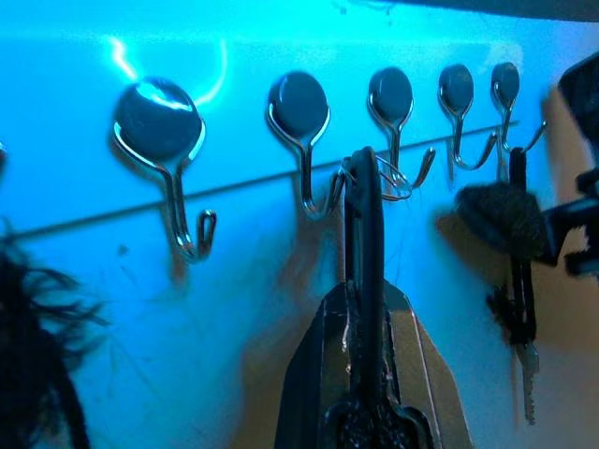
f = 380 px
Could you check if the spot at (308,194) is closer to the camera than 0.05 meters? no
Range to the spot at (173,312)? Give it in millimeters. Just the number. 99
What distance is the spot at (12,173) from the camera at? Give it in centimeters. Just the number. 7.6
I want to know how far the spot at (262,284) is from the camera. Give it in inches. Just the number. 4.4
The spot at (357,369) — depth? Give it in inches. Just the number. 2.8
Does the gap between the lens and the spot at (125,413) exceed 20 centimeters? no
